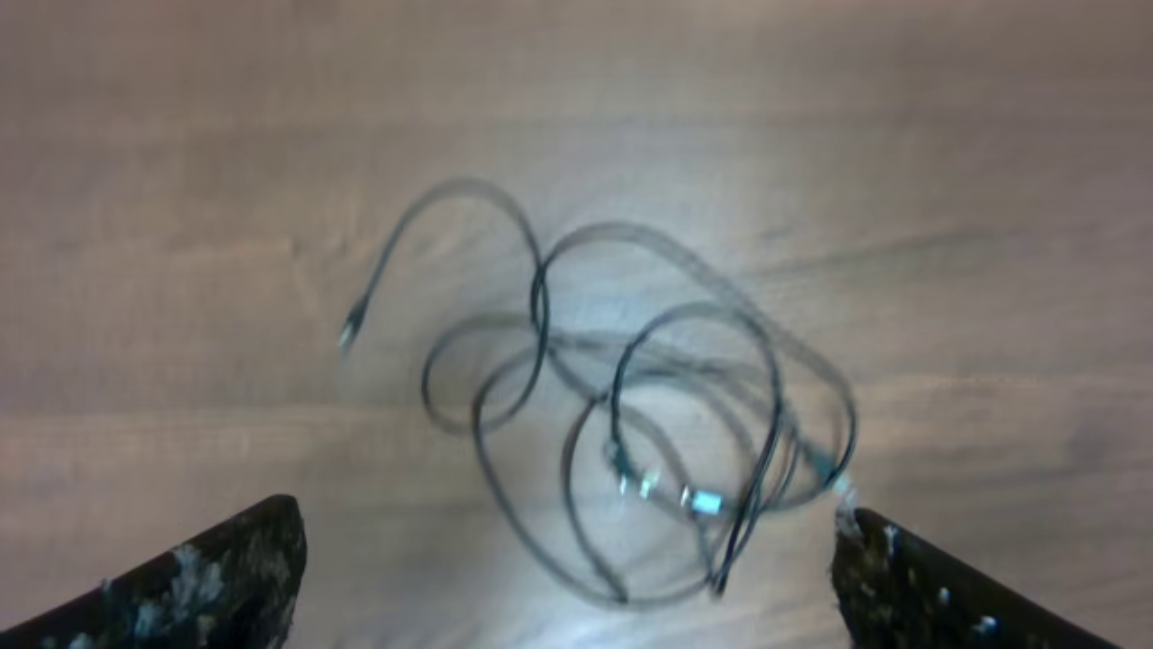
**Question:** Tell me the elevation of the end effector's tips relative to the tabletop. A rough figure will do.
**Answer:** ~13 inches.

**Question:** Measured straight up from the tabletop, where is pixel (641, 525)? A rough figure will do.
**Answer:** ~0 inches.

